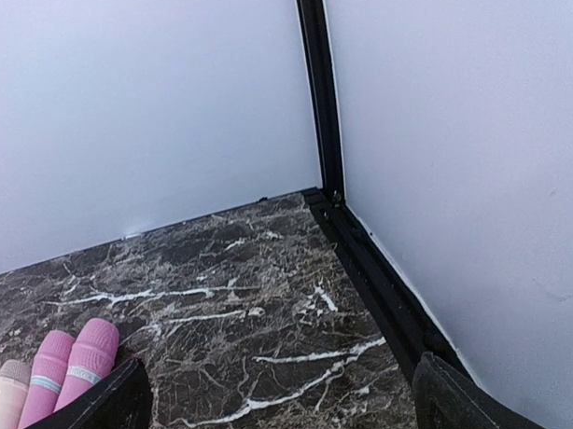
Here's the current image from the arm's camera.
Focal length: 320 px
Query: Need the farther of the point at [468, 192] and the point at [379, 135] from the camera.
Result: The point at [379, 135]
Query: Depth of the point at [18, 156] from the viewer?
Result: ~38.9 cm
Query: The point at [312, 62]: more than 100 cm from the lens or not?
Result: No
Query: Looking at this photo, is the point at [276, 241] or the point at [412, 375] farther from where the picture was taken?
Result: The point at [276, 241]
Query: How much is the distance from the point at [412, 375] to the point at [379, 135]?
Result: ~25.6 cm
